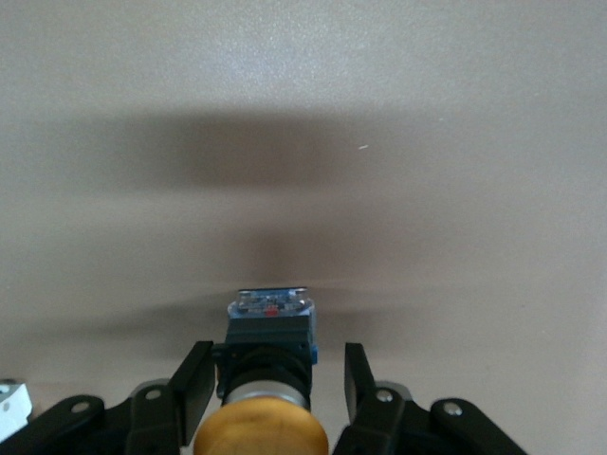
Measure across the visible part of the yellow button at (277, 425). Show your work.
Real size: about 3.3 cm
Edge pixels: (201, 425), (321, 425)
Apparent size = 321 - 201 = 120 px
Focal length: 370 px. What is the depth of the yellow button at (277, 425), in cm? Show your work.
Depth = focal length * real size / apparent size = 370 * 3.3 / 120 = 10.2 cm
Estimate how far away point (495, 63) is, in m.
0.146
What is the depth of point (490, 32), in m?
0.142
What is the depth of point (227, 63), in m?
0.142
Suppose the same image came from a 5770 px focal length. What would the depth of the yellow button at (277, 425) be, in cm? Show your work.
Depth = focal length * real size / apparent size = 5770 * 3.3 / 120 = 158.7 cm
